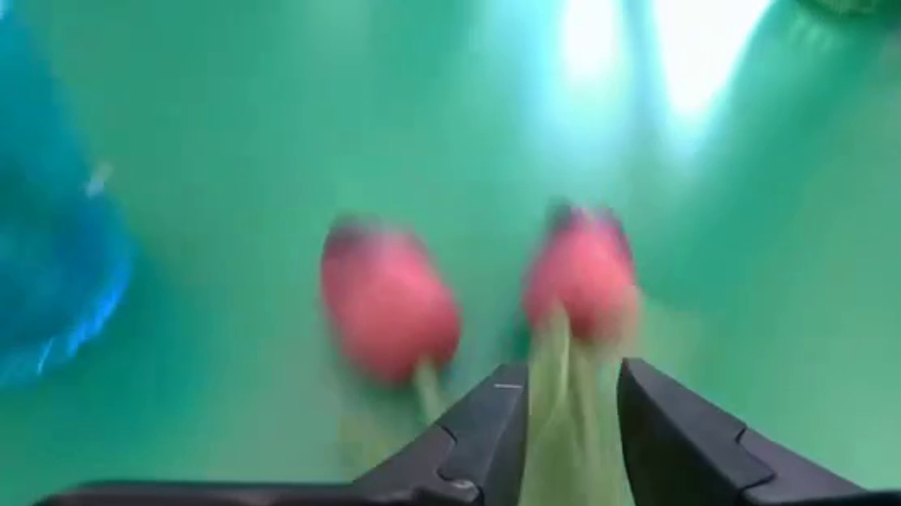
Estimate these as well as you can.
the blue vase distance along gripper axis: 23 mm.
lateral move to align with the blue vase: Left: 118 mm.
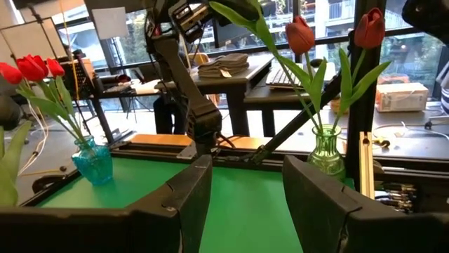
the flower stem near x=363, y=51 distance along gripper axis: 245 mm.
lateral move to align with the flower stem near x=363, y=51: Right: 186 mm.
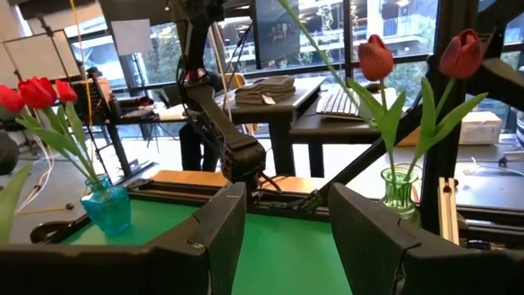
the red tulip near x=375, y=56 distance along gripper axis: 192 mm.
lateral move to align with the red tulip near x=375, y=56: Right: 104 mm.
